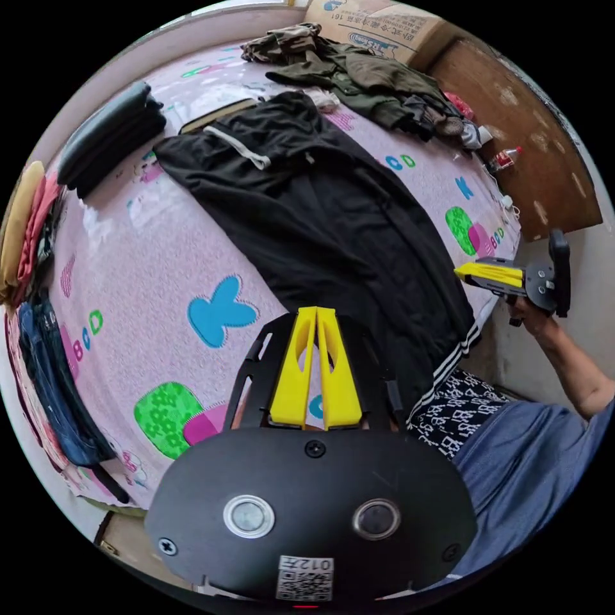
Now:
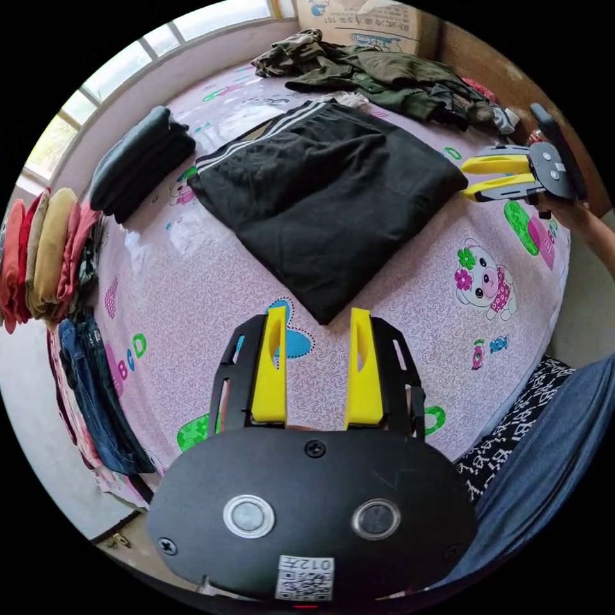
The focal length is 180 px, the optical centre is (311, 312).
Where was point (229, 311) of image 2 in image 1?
[184, 285]
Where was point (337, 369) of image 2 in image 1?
hidden
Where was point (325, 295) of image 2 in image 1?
[269, 273]
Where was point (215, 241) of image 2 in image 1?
[174, 220]
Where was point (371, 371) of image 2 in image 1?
moved
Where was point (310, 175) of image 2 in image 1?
[268, 168]
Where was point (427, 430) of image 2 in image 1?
hidden
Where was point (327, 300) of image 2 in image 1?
[270, 278]
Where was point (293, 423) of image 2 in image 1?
hidden
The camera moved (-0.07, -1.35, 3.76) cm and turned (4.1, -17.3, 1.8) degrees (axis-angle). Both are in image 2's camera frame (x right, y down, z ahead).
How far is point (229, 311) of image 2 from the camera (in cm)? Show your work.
In image 1: (184, 285)
Lens distortion: too large to triangulate
Estimated depth: about 20.8 cm
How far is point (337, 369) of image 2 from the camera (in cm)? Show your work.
In image 1: hidden, so can't triangulate
Estimated depth: about 18.5 cm
